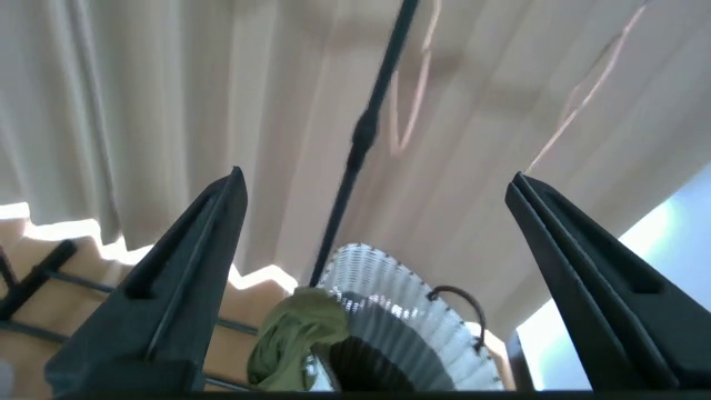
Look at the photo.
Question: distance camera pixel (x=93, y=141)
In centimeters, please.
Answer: approximately 87.1 cm

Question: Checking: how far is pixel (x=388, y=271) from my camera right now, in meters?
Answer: approximately 0.789 m

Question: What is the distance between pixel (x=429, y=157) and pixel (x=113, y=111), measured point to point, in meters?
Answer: approximately 0.737 m

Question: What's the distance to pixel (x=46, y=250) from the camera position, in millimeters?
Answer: approximately 994 mm

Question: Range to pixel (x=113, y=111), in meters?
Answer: approximately 0.792 m

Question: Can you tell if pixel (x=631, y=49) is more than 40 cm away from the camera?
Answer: yes

